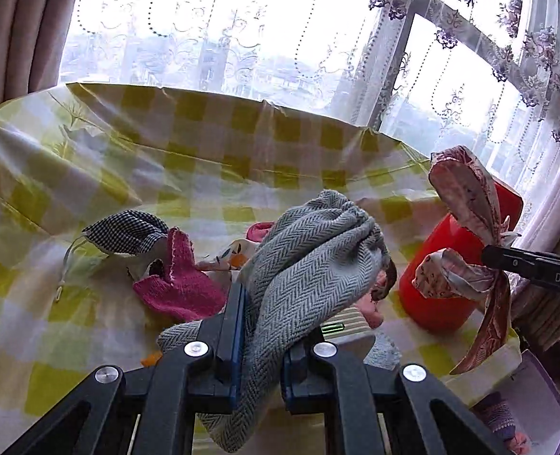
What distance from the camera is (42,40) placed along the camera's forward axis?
0.27 m

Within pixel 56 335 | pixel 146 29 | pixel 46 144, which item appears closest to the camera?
pixel 56 335

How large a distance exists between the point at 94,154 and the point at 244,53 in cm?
38.7

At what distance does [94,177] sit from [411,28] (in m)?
0.85

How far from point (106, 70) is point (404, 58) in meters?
0.76

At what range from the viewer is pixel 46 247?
283 millimetres

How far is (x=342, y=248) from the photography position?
10.7 cm

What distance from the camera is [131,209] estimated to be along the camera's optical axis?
1.398 ft

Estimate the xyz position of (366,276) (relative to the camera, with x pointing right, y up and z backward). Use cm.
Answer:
(3.2, -1.8, -10.5)

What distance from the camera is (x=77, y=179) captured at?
0.34m

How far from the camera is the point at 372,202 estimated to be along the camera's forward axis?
0.61m

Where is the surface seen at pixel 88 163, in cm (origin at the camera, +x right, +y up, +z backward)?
(-28.6, 9.4, -36.9)

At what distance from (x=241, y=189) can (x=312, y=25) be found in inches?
16.09

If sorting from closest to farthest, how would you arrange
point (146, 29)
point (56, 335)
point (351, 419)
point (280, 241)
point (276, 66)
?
point (351, 419)
point (280, 241)
point (56, 335)
point (146, 29)
point (276, 66)

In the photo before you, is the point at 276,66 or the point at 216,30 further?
the point at 276,66

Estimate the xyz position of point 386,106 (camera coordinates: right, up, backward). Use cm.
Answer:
(31.1, 34.0, -75.7)

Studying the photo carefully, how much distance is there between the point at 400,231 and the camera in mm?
577

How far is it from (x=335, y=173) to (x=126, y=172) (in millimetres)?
448

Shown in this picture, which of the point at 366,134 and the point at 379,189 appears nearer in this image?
the point at 379,189

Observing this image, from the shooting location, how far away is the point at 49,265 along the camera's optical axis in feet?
0.89

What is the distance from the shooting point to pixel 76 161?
1.124ft

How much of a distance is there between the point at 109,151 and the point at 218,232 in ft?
0.77

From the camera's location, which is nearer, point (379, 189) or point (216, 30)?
point (216, 30)
